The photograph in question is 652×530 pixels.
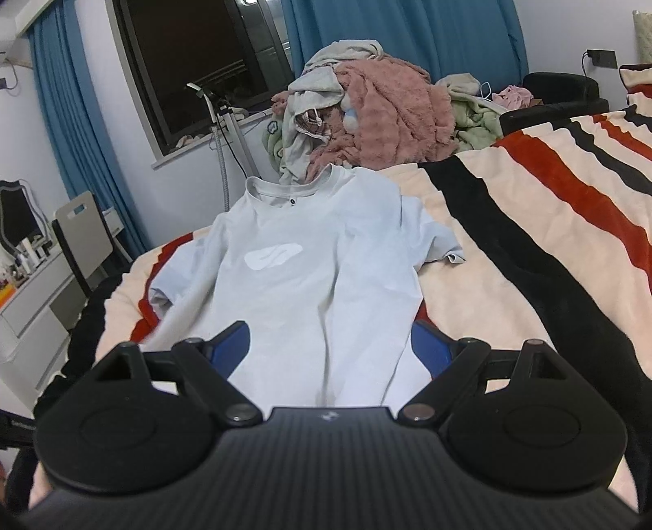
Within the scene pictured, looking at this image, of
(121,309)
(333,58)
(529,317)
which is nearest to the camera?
(529,317)

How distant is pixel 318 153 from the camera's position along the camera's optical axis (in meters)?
1.195

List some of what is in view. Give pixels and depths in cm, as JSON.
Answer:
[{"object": "pale blue T-shirt", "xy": [309, 285], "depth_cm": 38.7}]

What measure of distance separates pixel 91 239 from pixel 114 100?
3.164 ft

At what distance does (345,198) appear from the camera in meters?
0.550

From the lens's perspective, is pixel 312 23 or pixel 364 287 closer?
pixel 364 287

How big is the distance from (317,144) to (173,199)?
3.615 feet

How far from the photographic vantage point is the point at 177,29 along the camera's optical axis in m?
1.307

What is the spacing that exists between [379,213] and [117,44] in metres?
2.051

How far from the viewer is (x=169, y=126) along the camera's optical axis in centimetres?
161.5

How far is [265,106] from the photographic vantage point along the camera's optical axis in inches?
62.48

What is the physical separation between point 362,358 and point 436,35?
1741 mm

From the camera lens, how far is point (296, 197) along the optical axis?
0.600 meters

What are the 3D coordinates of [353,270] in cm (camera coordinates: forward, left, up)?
(39.3, -2.9, -2.3)

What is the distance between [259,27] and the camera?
1397 mm

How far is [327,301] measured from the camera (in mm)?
361

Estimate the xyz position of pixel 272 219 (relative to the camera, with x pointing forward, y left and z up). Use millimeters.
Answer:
(557, 111, 63)
